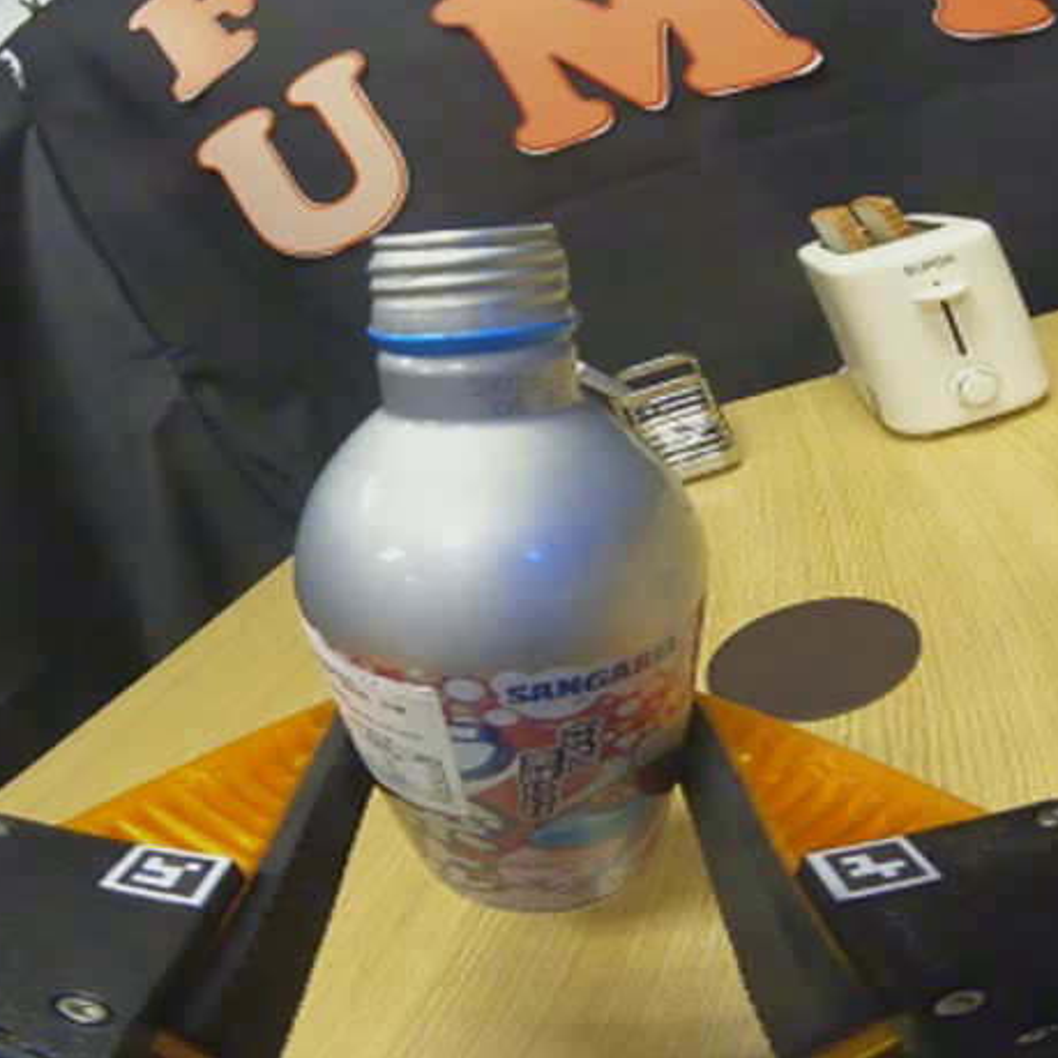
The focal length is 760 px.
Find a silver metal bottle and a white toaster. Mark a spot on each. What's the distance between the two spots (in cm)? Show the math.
Silver metal bottle: pixel (499, 577), depth ~ 9.6 cm
White toaster: pixel (930, 323), depth ~ 46.2 cm
Offset across the image ~ 32.2 cm
Depth offset = 46.2 - 9.6 = 36.6 cm
Distance = sqrt(offset across the image**2 + depth offset**2) = sqrt(32.2**2 + 36.6**2) = 48.7 cm
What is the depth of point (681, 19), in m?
0.741
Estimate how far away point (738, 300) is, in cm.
87.7
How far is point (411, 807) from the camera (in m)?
0.122
